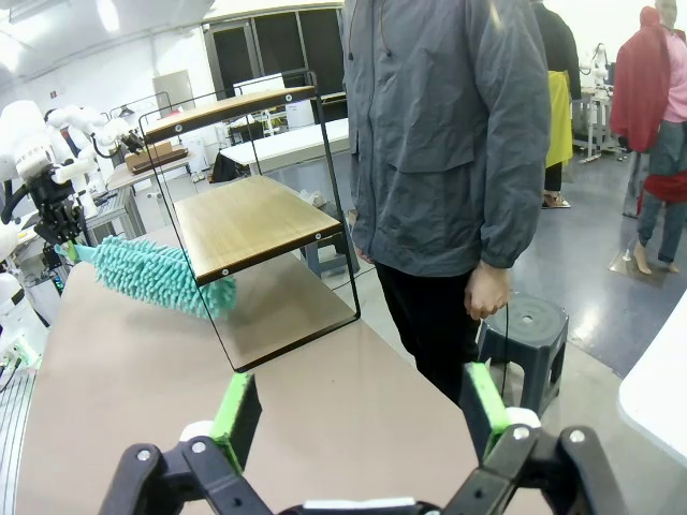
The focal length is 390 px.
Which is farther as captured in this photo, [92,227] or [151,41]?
[151,41]

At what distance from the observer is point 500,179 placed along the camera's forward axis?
0.526 m

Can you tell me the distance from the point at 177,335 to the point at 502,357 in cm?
96.8

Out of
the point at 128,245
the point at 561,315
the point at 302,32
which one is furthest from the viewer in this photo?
the point at 302,32

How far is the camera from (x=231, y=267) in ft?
1.515

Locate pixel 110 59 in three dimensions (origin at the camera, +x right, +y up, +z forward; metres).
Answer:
(-3.573, 3.178, 4.512)

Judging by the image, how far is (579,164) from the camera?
328.0 cm

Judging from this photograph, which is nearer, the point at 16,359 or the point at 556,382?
the point at 16,359

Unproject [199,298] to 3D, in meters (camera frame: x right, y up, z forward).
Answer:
(-0.232, -0.050, 0.587)

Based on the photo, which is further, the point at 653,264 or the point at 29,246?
the point at 29,246

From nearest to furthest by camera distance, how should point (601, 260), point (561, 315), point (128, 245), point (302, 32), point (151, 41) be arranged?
point (128, 245)
point (561, 315)
point (601, 260)
point (151, 41)
point (302, 32)

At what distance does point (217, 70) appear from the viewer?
5669 millimetres

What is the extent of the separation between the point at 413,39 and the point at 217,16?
6309 millimetres

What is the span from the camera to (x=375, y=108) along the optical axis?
2.098ft

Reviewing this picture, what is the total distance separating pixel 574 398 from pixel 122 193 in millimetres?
2771

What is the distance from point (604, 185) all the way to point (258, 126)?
4.722 metres

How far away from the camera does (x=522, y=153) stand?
0.496m

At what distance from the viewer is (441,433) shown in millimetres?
385

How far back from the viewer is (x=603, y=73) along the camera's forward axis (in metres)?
3.118

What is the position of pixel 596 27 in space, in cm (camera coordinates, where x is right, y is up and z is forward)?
(297.4, 283.9, 321.0)

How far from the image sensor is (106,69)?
454.3 centimetres

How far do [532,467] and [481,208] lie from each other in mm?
570

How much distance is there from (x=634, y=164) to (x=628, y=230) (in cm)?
46.9
